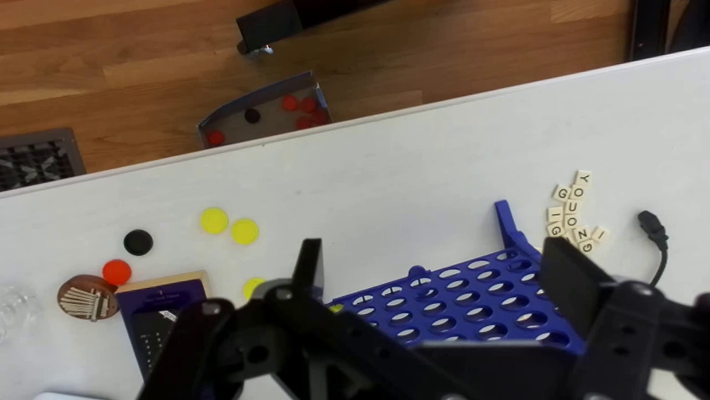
How far do you reckon the surface at x=575, y=24 is from the surface at x=114, y=136?
[A] 2.73 m
[B] 1.27 m
[B]
How far do you reckon the surface at x=426, y=255 is from the surface at x=157, y=39?
[A] 1.33 m
[B] 0.93 m
[C] 0.45 m
[D] 0.64 m
[B]
How far do you reckon the surface at x=602, y=110 is from the surface at x=604, y=381?
[A] 0.52 m
[B] 0.91 m
[A]
So how far away from us is the surface at x=157, y=39 in this picture?
[A] 1.05 m
[B] 0.72 m
[A]
Of the surface at x=114, y=136 and the surface at x=604, y=381, which lies nearer to the camera?
[A] the surface at x=114, y=136
[B] the surface at x=604, y=381
[B]
How much distance separates the camera from the surface at x=602, y=110?
[A] 1.07 m
[B] 0.50 m
[B]
How far off is the surface at x=61, y=280 from whoever took this picture?
[A] 0.98 m
[B] 0.26 m
[C] 0.14 m
[D] 0.51 m
[D]
